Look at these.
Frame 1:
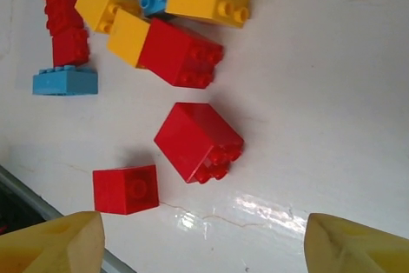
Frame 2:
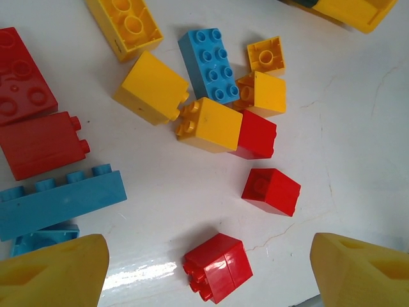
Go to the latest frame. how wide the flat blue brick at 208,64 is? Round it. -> About 4 cm
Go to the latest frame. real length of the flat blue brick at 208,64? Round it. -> About 6 cm
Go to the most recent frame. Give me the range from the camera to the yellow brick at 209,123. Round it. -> About 19 cm
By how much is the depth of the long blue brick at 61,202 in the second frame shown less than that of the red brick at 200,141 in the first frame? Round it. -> 6 cm
